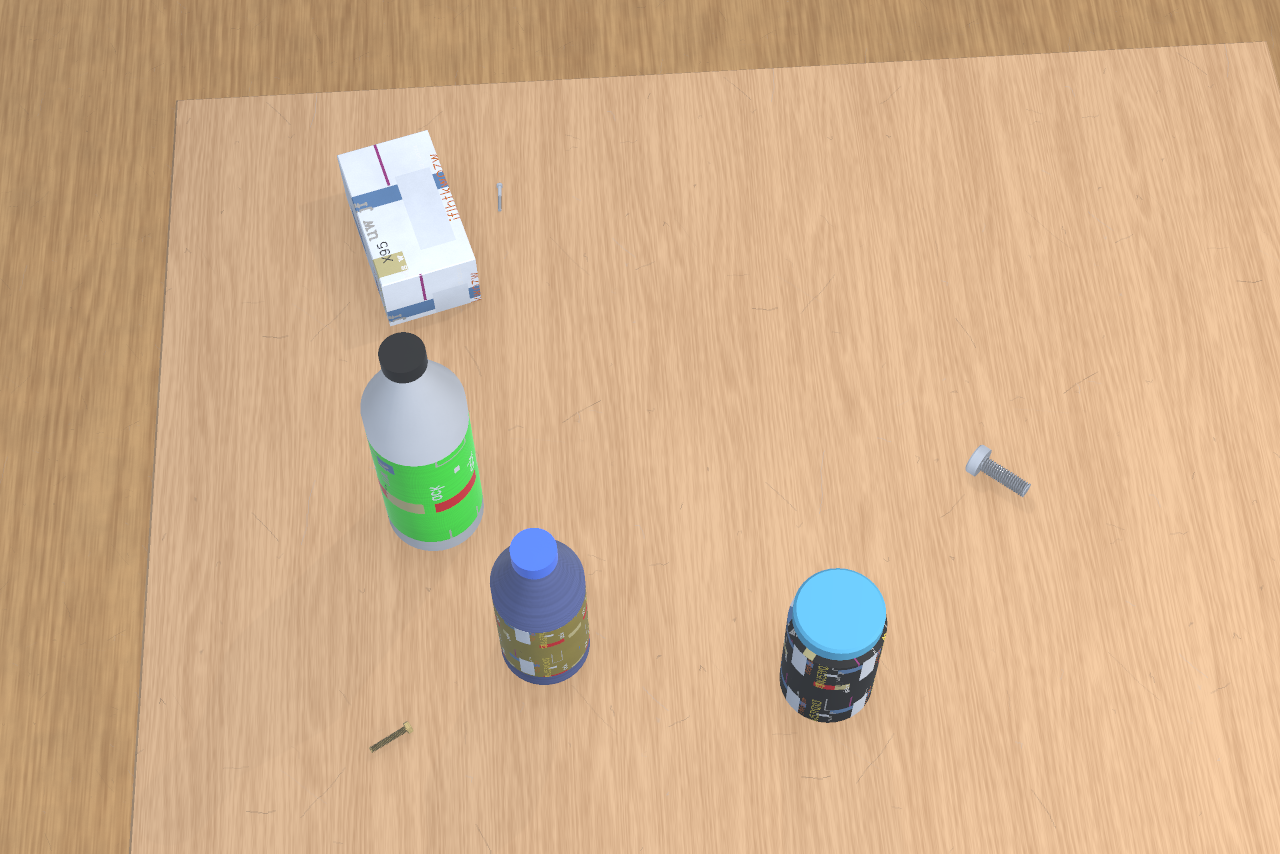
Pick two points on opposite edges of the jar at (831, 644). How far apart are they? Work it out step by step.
Real size ≈ 6.2 cm
Endpoints: (785, 633), (879, 657)
Size in pixels = √((879 - 785)² + (657 - 633)²) = 97 px
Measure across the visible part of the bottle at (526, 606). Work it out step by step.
Real size ≈ 5.9 cm
Endpoints: (494, 610), (586, 601)
Size in pixels = √((586 - 494)² + (610 - 601)²) = 92 px
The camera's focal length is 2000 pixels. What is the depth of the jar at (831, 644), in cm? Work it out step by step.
Depth = focal length · real size / size in pixels = 2000 · 6.2 / 97 = 127.8 cm
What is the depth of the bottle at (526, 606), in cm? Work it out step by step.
Depth = focal length · real size / size in pixels = 2000 · 5.9 / 92 = 128.3 cm
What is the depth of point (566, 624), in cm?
130.5
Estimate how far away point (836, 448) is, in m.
1.469
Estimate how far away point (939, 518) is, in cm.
144.1
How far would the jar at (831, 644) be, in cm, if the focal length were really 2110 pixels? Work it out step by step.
Depth = focal length · real size / size in pixels = 2110 · 6.2 / 97 = 134.9 cm
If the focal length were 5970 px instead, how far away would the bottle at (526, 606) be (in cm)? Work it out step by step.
Depth = focal length · real size / size in pixels = 5970 · 5.9 / 92 = 382.9 cm
